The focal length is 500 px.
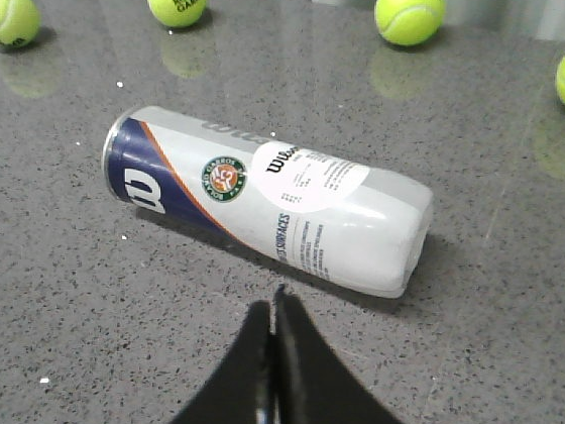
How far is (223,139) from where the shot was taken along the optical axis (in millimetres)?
316

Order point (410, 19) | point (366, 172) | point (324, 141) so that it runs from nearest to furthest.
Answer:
point (366, 172) < point (324, 141) < point (410, 19)

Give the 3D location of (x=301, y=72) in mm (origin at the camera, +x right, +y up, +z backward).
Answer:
(19, 146, -516)

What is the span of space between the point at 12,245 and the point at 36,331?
84mm

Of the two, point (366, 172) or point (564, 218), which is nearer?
point (366, 172)

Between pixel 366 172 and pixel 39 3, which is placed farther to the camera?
pixel 39 3

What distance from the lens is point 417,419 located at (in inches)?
10.33

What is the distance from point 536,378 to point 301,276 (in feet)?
0.469

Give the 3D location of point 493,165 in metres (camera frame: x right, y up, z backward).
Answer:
(0.166, 0.037, -0.399)

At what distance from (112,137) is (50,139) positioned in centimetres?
15.5

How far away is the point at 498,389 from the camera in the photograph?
27.2 cm

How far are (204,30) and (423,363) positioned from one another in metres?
0.466

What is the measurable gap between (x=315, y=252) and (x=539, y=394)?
0.450ft

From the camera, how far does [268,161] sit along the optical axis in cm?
30.0

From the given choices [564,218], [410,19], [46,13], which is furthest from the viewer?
[46,13]

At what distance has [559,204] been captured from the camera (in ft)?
1.198

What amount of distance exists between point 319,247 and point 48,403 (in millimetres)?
172

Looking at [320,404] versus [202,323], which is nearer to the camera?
[320,404]

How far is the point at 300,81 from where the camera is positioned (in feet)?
1.653

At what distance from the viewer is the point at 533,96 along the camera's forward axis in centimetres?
46.3

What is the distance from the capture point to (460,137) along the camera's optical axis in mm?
426

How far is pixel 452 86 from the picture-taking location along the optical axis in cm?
48.2

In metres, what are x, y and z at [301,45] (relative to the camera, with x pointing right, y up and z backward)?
(0.021, 0.186, -0.555)
